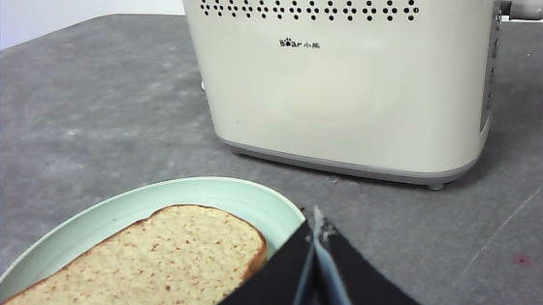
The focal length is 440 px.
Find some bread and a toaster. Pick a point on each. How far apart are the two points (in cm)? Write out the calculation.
Bread: pixel (135, 267), depth ≈ 27.2 cm
Toaster: pixel (348, 89), depth ≈ 31.6 cm
Offset in the image plane ≈ 17.9 cm
Depth offset = 31.6 - 27.2 = 4.4 cm
Straight-line distance = sqrt(offset in the image plane^2 + depth offset^2) = sqrt(17.9^2 + 4.4^2) = 18.4 cm
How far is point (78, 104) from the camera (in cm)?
56.4
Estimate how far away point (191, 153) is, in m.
0.432
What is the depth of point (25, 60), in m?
0.754
